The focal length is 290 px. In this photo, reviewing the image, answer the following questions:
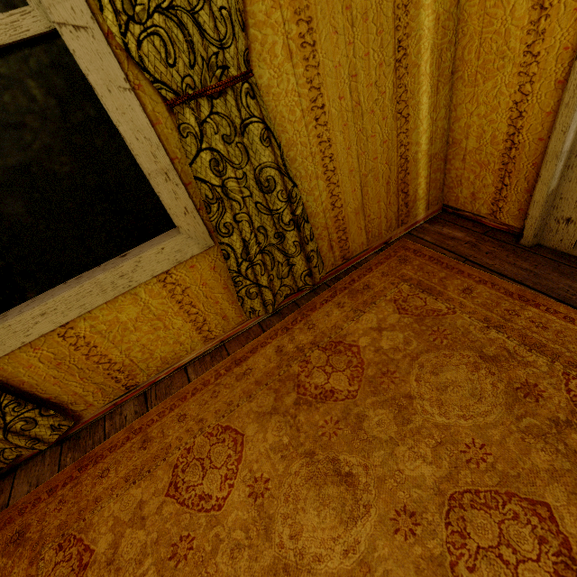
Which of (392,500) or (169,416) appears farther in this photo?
(169,416)

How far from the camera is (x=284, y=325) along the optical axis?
1.66 m

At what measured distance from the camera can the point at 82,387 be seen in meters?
1.41

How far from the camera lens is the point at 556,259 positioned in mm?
1496

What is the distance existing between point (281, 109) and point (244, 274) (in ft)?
2.41

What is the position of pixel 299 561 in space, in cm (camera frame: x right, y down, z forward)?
(4, 86, 91)

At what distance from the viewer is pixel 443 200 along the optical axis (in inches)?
78.9

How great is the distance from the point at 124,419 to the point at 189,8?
1.74 metres

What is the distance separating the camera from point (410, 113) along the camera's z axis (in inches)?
60.1

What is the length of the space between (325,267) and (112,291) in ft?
3.73

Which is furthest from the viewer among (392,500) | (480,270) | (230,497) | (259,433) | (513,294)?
(480,270)

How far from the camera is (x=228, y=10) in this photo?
882 millimetres

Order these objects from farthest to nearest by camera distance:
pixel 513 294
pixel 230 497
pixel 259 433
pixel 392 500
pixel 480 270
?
1. pixel 480 270
2. pixel 513 294
3. pixel 259 433
4. pixel 230 497
5. pixel 392 500

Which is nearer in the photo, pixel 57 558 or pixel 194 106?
pixel 194 106

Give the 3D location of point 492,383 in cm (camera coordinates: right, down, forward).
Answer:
(80, 37, 113)

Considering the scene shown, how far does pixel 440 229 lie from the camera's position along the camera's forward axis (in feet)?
6.30

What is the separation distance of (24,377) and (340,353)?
1.42m

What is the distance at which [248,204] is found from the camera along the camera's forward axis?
1229mm

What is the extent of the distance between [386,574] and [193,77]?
5.35 feet

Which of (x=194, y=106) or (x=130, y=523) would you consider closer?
(x=194, y=106)

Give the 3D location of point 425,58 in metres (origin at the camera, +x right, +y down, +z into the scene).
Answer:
(0.67, -1.13, 1.41)

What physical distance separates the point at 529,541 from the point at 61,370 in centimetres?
182

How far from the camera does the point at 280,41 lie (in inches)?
43.0
